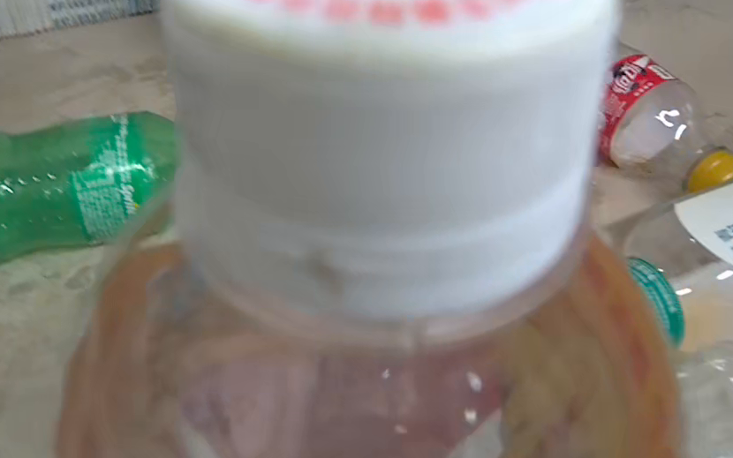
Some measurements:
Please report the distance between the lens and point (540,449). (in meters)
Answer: About 0.096 meters from the camera.
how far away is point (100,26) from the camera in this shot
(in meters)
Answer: About 0.492 meters.
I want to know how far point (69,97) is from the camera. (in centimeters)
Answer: Its depth is about 42.1 centimeters.
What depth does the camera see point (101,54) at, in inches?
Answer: Its depth is about 18.2 inches.
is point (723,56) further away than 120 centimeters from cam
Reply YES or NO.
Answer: NO
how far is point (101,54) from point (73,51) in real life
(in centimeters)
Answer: 2.3 centimeters or so.
